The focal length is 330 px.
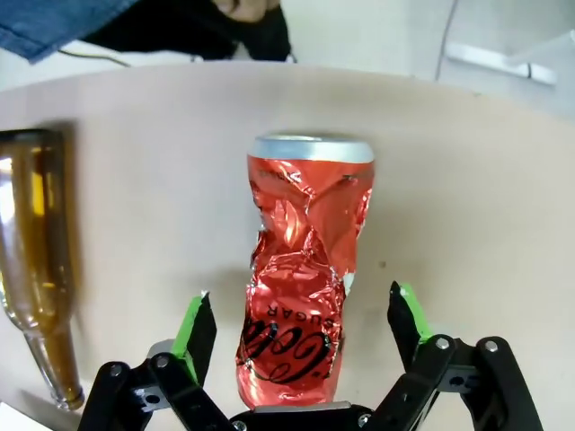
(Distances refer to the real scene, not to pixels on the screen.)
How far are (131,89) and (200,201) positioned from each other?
7.4 centimetres

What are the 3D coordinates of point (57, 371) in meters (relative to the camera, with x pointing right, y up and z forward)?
(-0.153, -0.100, 0.163)

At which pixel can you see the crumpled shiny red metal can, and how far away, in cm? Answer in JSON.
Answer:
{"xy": [301, 288], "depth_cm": 12.1}

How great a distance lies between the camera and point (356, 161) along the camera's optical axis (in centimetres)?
11.3

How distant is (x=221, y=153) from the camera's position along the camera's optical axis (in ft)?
0.517

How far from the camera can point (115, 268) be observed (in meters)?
0.178

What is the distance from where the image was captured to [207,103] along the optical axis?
0.153 metres

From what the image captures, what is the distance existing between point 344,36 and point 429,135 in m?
0.623

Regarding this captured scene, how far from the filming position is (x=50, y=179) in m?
0.148

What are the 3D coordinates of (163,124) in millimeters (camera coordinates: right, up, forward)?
(-65, 50, 157)

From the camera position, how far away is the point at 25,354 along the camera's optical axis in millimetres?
212

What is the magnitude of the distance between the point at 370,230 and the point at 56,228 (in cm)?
17.6

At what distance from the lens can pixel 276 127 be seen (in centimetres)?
15.3

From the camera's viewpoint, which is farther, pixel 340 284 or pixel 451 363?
pixel 340 284

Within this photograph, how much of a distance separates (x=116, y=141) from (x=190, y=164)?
48mm

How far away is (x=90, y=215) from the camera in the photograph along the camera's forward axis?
0.172 m

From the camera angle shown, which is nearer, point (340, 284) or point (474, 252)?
point (340, 284)

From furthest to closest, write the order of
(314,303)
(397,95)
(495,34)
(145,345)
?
(495,34) > (145,345) > (397,95) > (314,303)
